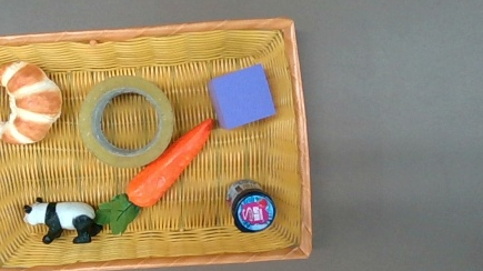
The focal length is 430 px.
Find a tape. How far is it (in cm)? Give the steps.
Position in the image: (114, 87)
Endpoints: (78, 122), (173, 122)
Apparent span = 173 - 78 = 95 px
True span ≈ 11.3 cm
Depth = focal length × true span / apparent span = 430 × 11.3 / 95 = 51.1 cm
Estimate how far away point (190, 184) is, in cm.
56.6
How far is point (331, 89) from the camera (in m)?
0.562
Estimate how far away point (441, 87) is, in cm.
56.5
